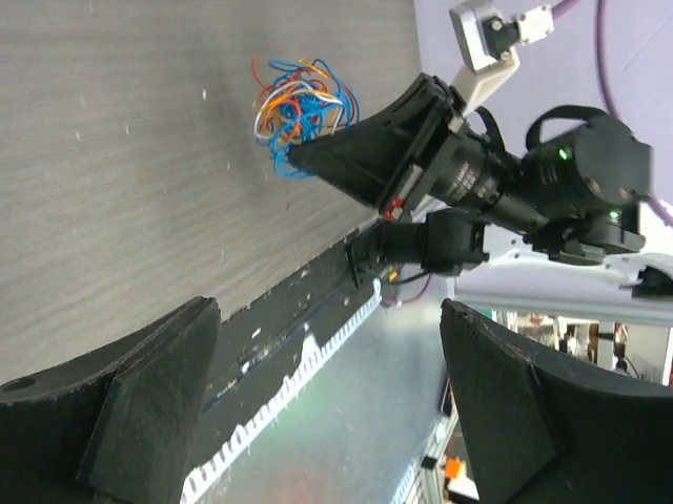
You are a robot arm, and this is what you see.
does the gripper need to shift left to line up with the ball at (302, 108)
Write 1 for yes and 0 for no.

1

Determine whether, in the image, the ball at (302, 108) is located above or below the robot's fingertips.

above

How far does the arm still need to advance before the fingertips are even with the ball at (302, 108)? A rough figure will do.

about 7 inches

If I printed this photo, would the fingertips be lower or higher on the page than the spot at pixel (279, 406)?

higher

